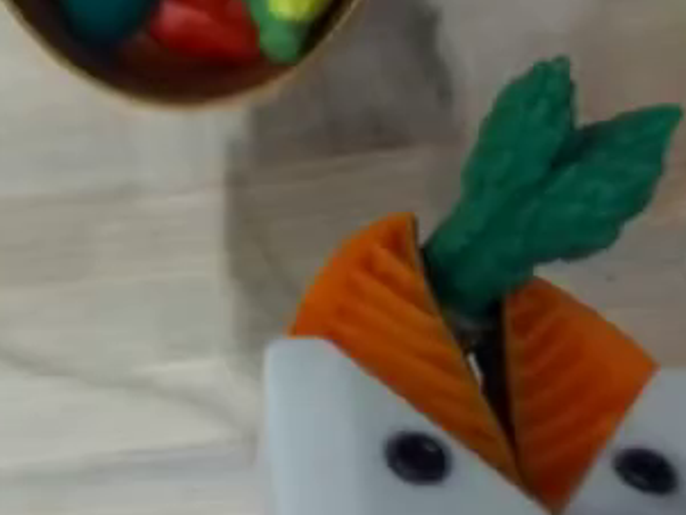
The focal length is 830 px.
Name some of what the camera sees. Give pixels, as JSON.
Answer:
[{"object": "small dark-green toy vegetable", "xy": [543, 183]}]

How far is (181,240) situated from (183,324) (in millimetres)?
41

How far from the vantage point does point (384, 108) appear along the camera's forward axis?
15.72 inches

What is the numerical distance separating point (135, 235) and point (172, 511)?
5.54 inches

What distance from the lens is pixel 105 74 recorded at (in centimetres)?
29.8

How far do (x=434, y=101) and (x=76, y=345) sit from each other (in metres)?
0.21

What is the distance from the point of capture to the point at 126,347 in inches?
15.60

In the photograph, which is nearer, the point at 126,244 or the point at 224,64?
the point at 224,64

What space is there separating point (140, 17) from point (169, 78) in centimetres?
2.5

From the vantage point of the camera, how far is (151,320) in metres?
0.40

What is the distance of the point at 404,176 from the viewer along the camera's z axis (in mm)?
404

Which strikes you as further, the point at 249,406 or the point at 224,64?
the point at 249,406

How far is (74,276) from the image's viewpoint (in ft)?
1.28

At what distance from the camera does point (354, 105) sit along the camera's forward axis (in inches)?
15.64

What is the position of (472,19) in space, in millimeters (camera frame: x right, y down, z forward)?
(59, -110, 400)

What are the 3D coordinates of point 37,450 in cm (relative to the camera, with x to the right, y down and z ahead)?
(-15.2, 9.6, 39.6)

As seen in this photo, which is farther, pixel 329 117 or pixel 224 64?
pixel 329 117

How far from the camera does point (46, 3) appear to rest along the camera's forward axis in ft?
0.99
